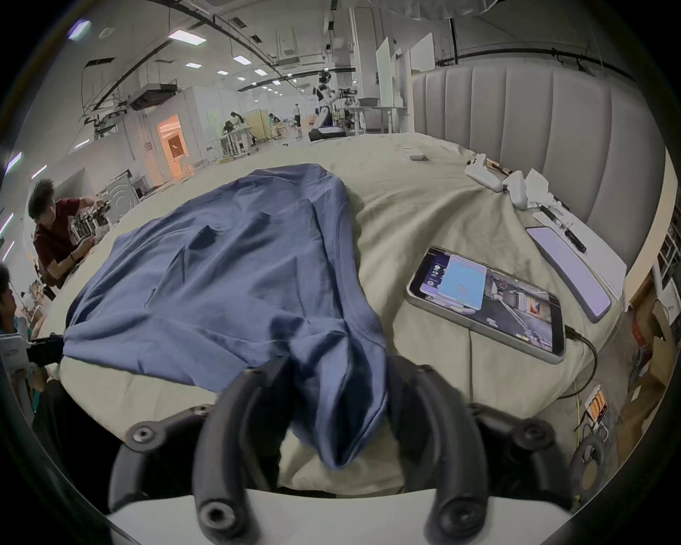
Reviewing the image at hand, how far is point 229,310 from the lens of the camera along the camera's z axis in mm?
204

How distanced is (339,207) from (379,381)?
0.21 metres

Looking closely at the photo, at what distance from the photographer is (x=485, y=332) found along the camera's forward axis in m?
0.12

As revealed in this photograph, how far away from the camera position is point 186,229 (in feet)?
1.22

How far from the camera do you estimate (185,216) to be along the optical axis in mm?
333

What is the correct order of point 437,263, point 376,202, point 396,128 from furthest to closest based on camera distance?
point 396,128 → point 376,202 → point 437,263

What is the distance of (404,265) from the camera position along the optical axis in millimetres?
176

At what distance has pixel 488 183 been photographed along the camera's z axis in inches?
12.06

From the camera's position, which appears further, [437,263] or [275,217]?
[275,217]

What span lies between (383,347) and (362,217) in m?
0.16

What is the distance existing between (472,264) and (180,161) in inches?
293.33

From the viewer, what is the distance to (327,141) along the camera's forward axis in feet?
2.61

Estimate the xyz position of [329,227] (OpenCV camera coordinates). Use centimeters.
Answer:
(-1.4, -6.0, 26.6)

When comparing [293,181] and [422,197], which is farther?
[293,181]

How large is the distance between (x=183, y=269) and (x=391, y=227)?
0.32 m

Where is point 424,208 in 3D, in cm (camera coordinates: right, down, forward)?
(11.3, -8.6, 25.0)

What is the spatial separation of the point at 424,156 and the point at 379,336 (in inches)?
20.26

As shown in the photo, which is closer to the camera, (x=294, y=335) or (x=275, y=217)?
(x=294, y=335)

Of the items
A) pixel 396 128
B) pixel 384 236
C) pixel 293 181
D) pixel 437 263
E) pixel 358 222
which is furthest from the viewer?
pixel 396 128

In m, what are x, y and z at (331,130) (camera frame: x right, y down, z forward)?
(-0.170, -2.660, 3.181)

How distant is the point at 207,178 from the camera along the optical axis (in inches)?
24.78

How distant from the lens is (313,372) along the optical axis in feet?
0.46

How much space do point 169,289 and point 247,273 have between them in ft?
0.47
